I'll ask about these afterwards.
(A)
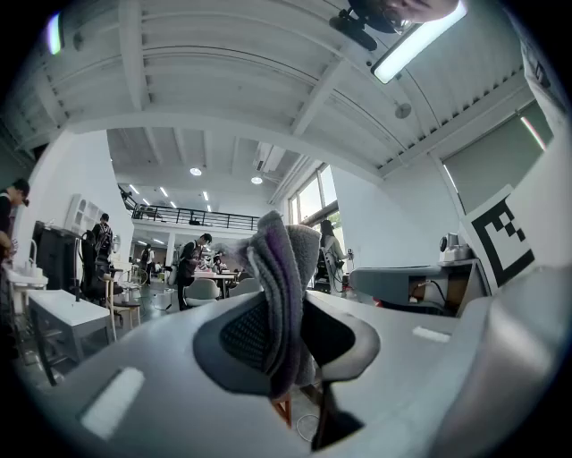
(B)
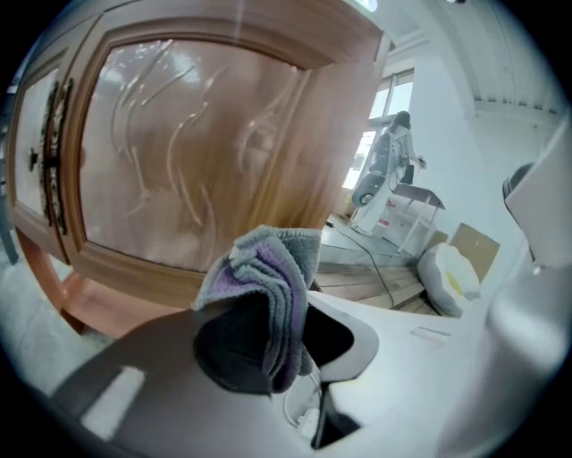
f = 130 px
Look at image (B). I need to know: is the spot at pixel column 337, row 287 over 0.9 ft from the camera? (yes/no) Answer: Yes.
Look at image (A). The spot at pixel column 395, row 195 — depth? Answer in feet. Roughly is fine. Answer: The depth is 7 ft.
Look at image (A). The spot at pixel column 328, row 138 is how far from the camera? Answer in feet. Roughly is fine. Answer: 6 ft, roughly.
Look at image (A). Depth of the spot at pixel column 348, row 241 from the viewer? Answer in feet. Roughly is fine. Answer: 10 ft.
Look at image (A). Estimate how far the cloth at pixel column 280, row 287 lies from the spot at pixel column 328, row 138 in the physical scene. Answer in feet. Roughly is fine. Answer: roughly 7 ft
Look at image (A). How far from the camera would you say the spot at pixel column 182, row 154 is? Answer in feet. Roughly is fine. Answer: About 13 ft.
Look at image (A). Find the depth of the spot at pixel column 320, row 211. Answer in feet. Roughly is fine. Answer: Estimated at 15 ft.
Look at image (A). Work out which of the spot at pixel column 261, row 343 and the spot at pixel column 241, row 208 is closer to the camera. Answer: That's the spot at pixel column 261, row 343.
